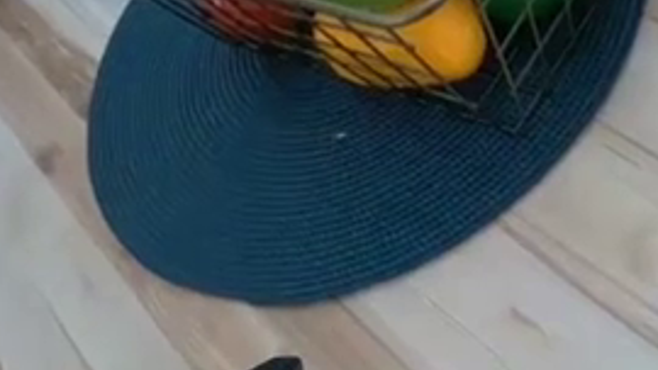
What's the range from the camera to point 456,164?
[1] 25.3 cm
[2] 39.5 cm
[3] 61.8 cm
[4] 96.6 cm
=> [2]
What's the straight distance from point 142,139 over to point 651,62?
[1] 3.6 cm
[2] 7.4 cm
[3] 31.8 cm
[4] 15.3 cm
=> [3]
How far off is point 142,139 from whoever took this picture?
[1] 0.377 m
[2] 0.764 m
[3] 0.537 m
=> [3]
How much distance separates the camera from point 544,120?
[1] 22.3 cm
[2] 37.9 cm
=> [2]
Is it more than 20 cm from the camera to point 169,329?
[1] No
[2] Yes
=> [2]
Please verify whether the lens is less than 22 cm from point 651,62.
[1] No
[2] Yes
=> [1]
